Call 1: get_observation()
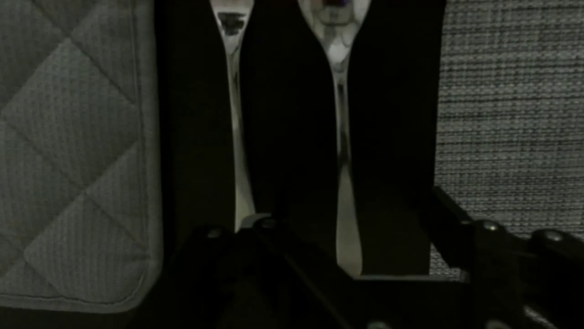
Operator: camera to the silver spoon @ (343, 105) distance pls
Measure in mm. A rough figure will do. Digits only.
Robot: 158
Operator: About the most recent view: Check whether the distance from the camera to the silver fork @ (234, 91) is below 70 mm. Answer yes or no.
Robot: No.
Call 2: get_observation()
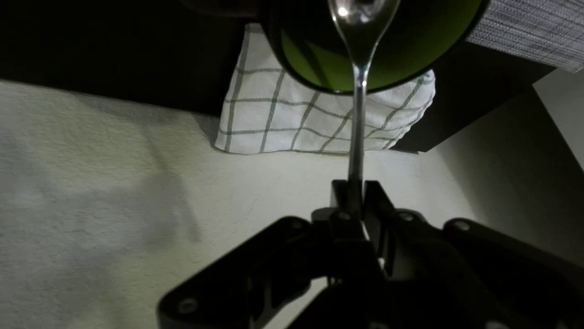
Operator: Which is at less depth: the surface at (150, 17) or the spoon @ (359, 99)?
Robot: spoon @ (359, 99)
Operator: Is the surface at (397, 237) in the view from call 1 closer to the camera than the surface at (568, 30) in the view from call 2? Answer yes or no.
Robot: Yes.
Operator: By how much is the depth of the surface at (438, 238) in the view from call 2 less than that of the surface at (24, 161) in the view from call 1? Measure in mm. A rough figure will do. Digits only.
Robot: 62
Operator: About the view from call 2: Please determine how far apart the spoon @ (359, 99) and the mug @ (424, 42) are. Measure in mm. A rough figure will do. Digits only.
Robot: 39
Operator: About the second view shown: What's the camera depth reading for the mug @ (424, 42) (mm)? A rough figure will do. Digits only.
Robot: 156
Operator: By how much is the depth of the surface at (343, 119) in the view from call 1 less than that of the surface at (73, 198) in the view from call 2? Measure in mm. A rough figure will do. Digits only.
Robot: 97
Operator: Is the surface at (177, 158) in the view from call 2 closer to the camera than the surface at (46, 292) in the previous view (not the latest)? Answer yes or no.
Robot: No.
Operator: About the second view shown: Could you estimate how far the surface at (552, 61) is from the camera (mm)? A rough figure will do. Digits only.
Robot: 341
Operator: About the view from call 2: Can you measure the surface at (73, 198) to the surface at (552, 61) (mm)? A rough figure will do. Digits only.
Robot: 459
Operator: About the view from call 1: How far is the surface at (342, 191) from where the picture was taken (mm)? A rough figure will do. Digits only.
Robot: 170
